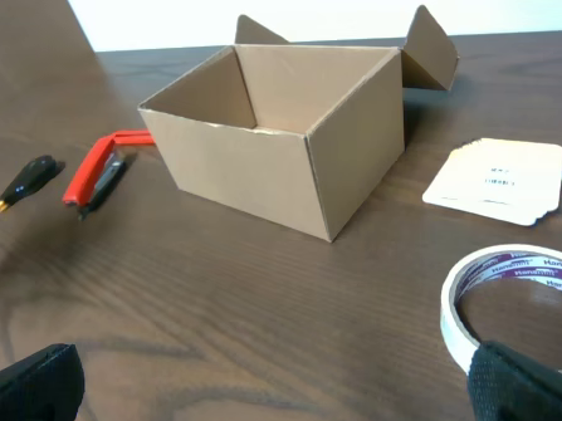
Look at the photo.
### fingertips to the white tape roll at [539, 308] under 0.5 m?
Yes.

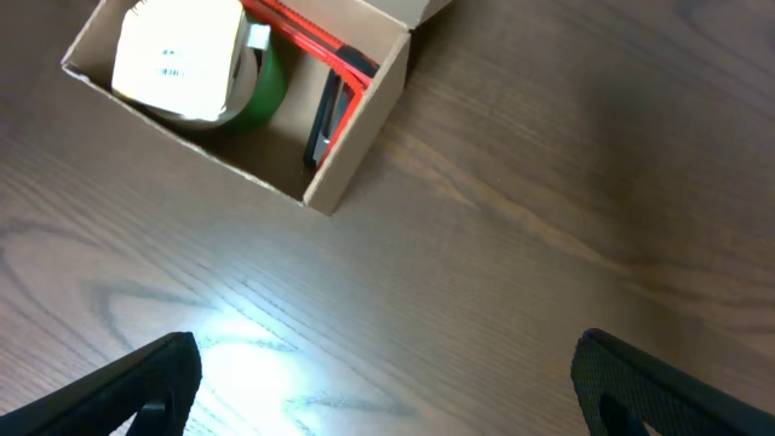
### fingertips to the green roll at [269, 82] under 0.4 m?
Yes.

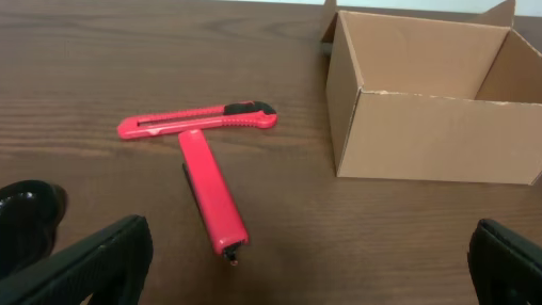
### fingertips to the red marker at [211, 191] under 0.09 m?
No.

